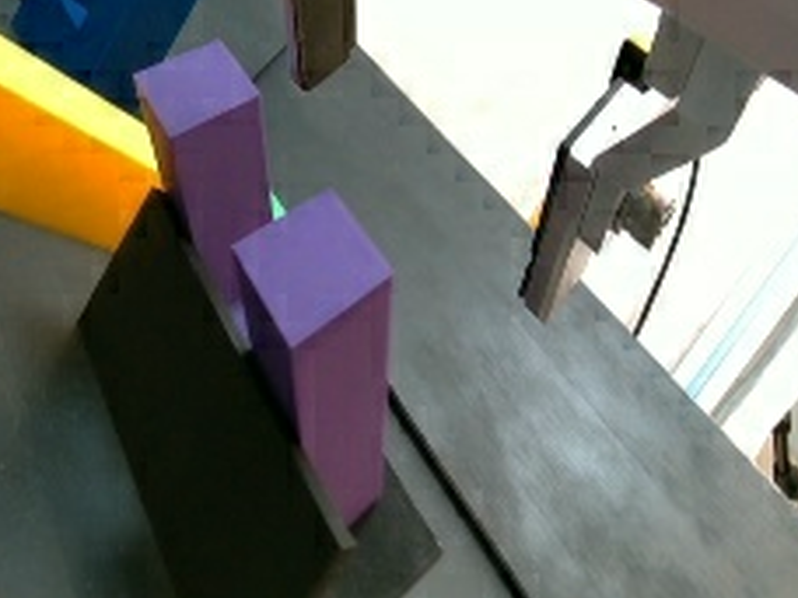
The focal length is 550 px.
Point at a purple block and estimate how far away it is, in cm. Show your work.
Pixel: (201, 110)
Edge pixels: (173, 192), (264, 166)
Size in the image = sqrt((264 - 173)^2 + (192 - 166)^2) = 95 px
Real size: about 3.0 cm
Distance = focal length * real size / size in the image = 550 * 3.0 / 95 = 17.4 cm
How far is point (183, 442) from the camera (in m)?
0.163
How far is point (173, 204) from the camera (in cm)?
18.8
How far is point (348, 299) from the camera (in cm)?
13.3
